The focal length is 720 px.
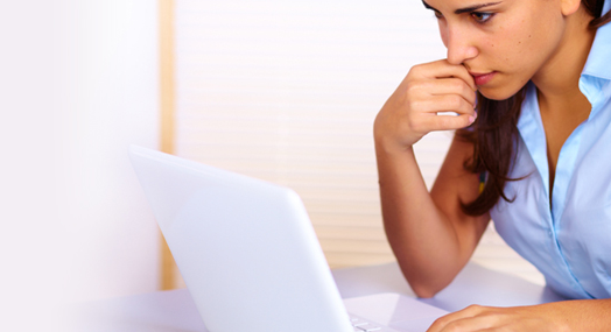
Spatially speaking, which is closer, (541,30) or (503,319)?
(503,319)

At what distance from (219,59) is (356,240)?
0.86 metres

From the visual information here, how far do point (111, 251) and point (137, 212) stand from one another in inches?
9.0

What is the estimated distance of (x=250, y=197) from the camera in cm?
67

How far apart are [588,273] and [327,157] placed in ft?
5.27

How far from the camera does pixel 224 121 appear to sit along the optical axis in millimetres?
2707

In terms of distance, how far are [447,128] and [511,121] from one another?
0.63ft

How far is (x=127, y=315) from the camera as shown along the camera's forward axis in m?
1.06

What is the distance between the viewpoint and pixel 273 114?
2.71 m

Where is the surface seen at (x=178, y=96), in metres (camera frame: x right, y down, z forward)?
(-0.47, -0.26, 2.68)

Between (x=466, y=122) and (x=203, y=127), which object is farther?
(x=203, y=127)

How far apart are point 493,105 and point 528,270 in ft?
5.21

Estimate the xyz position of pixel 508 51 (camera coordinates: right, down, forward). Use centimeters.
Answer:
(30, -17, 105)

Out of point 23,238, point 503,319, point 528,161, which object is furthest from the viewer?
point 528,161

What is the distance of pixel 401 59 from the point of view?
2.65 metres

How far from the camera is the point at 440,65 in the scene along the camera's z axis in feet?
3.71

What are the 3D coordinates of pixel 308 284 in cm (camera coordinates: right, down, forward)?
(0, 11, 66)

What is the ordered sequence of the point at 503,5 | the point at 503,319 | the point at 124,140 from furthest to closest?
the point at 124,140
the point at 503,5
the point at 503,319

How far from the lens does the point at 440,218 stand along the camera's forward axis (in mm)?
1318

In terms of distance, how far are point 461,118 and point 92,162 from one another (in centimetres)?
98

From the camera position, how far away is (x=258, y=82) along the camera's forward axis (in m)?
2.69

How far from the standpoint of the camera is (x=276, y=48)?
8.71ft

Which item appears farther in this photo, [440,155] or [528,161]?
[440,155]
